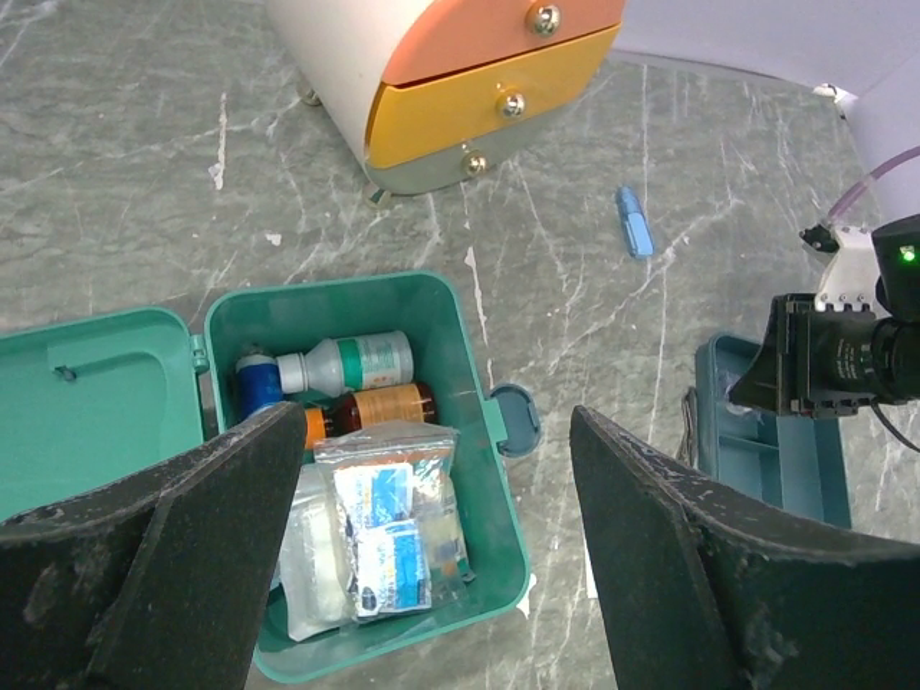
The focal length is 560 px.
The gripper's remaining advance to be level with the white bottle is 7 inches.
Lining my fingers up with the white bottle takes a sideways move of 3 inches to the left.
